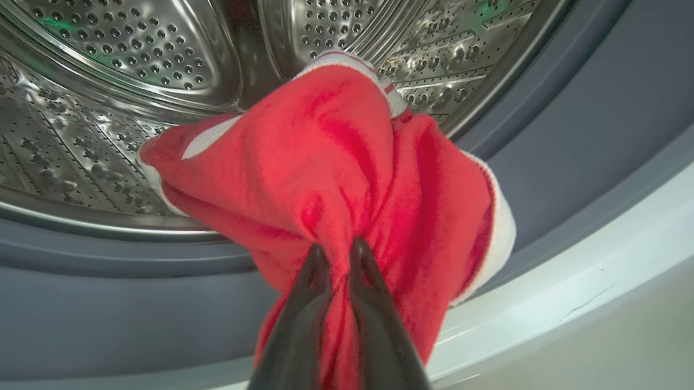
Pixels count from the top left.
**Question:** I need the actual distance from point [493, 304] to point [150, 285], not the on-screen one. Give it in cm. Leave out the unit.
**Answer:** 20

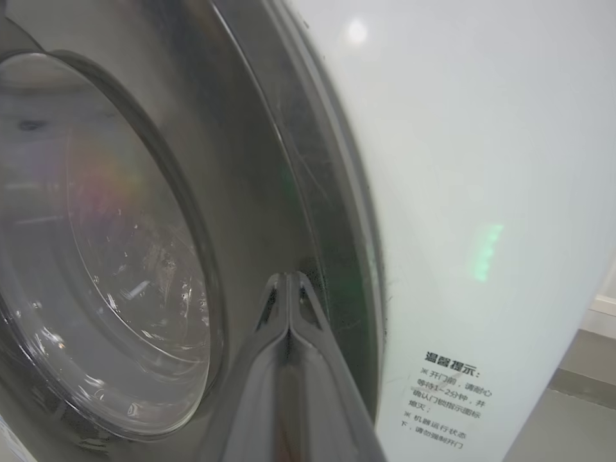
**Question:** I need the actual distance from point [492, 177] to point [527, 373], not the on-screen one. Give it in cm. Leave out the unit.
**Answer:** 9

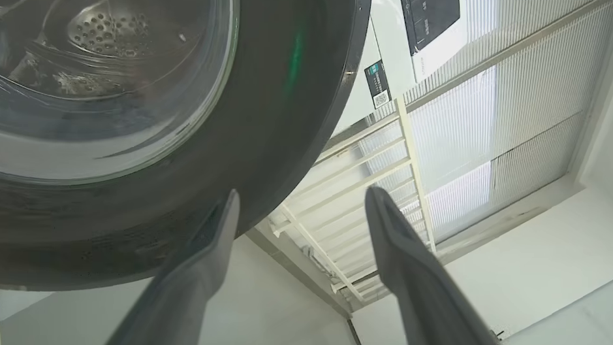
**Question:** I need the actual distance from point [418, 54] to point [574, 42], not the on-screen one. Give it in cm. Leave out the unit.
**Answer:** 221

